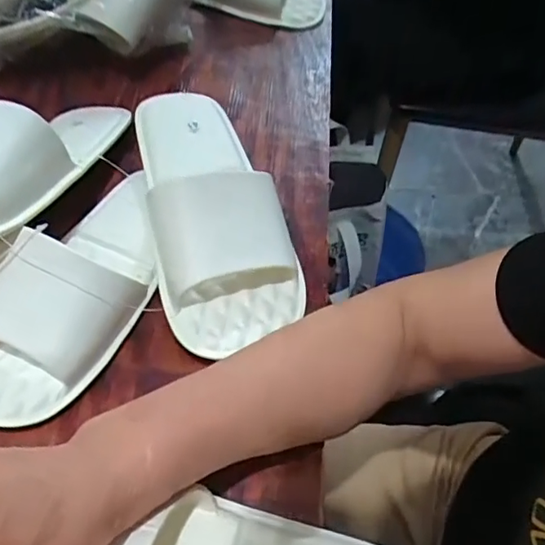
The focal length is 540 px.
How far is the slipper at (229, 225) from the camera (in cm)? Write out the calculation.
Opposite edges: (170, 92), (250, 344)
Physical size across the view ≈ 19.8 cm
Size in pixels = √((250 - 170)² + (344 - 92)²) = 264 px
Distance = focal length × physical size / size in pixels = 540 × 19.8 / 264 = 40.5 cm
